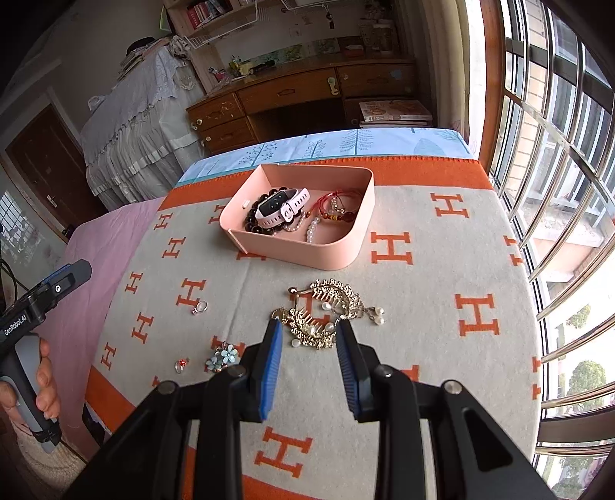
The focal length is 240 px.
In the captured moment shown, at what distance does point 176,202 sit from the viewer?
0.447 m

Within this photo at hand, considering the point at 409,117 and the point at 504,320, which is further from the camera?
the point at 409,117

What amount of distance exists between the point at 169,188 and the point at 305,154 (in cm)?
142.7

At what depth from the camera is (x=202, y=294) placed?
28.4 centimetres

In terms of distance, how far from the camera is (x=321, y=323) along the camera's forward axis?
224 millimetres

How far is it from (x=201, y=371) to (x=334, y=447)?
162 mm

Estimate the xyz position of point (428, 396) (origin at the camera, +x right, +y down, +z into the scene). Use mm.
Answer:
(42, 46, 65)

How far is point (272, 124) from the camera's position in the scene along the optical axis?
3.808 feet

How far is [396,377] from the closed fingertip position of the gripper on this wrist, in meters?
0.065

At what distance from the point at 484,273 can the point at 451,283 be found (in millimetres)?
44

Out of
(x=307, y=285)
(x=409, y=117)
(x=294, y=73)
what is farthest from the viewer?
(x=294, y=73)

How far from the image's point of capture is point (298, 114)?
3.858 feet

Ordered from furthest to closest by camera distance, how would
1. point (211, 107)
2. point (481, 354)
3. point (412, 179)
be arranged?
point (211, 107), point (412, 179), point (481, 354)

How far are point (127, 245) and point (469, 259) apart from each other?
3.139 feet

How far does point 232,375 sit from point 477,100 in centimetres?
69.9

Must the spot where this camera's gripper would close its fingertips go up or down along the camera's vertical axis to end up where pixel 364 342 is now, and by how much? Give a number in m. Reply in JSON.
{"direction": "down", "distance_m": 0.034}

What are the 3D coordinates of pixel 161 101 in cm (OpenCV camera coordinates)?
(-84.9, -94.3, 90.4)

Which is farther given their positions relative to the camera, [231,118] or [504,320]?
[231,118]

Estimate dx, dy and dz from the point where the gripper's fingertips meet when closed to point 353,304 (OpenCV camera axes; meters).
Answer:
(0.042, 0.002, 0.092)

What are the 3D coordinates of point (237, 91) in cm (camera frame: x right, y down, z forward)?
(-34.1, -83.5, 86.6)

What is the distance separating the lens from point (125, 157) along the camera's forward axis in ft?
3.760

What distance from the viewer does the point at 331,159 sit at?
0.369 m

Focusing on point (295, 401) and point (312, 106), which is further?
point (312, 106)

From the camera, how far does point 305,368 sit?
0.203m

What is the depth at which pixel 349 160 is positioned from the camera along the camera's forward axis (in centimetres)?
35.5

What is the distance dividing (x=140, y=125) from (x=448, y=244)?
1.664m

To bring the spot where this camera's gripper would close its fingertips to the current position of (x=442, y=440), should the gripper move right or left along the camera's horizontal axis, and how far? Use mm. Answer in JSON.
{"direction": "right", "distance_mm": 40}
